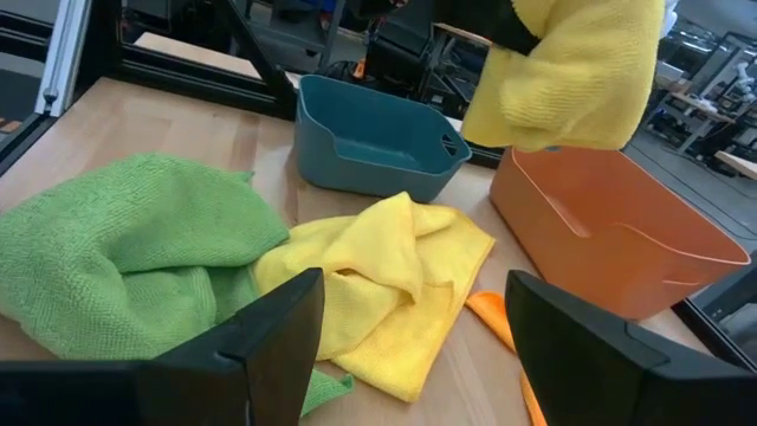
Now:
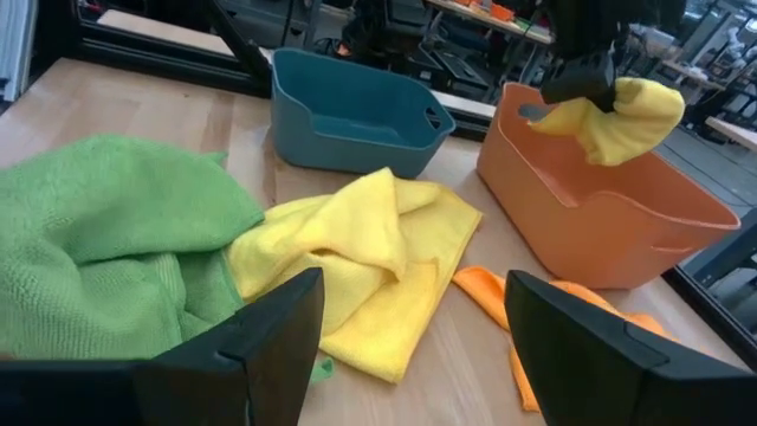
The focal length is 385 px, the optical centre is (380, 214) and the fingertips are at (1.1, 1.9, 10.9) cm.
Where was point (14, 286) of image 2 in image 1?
[71, 293]
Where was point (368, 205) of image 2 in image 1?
[387, 227]
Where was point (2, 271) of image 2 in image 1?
[62, 279]
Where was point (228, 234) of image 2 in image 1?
[255, 251]
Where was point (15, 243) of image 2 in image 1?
[74, 253]
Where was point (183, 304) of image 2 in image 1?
[214, 317]
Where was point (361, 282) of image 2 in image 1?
[380, 303]
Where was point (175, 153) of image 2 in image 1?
[208, 171]
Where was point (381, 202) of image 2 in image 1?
[399, 225]
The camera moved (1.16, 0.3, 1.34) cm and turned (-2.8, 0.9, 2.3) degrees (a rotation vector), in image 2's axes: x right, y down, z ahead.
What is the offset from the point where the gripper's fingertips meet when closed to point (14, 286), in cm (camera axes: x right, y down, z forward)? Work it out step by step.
Match in image 1: (71, 293)
Lens distortion: small
With the camera's turn undone = (71, 293) rotated by (2.8, -0.9, -2.3) degrees = (67, 287)
Parallax in x = 67 - 14 = 53 px
Pixels from centre = 67 - 380 = -313 px
Depth = (focal length * move right - pixels from centre * move ahead) / parallax = (385 * 1.16 - (-313) * 1.34) / 53 = (446.6 - (-419.42)) / 53 = 866.02 / 53 = 16.3 cm
Right of the camera: about -15.7 cm
Down from the camera: about 3.1 cm
Offset = (right, down, depth) - fingertips = (-15.7, 3.1, 16.3) - (1.1, 1.9, 10.9) = (-16.8, 1.2, 5.4) cm
Would the fingertips close on that exact spot? no
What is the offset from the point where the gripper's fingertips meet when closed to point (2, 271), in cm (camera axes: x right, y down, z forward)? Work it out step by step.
Match in image 1: (62, 279)
Lens distortion: small
With the camera's turn undone = (62, 279) rotated by (2.8, -0.9, -2.3) degrees = (57, 273)
Parallax in x = 57 - 2 = 55 px
Pixels from centre = 57 - 380 = -323 px
Depth = (focal length * move right - pixels from centre * move ahead) / parallax = (385 * 1.16 - (-323) * 1.34) / 55 = (446.6 - (-432.82)) / 55 = 879.42 / 55 = 16.0 cm
Right of the camera: about -15.9 cm
Down from the camera: about 2.4 cm
Offset = (right, down, depth) - fingertips = (-15.9, 2.4, 16.0) - (1.1, 1.9, 10.9) = (-17.0, 0.5, 5.1) cm
Would the fingertips close on that exact spot? no
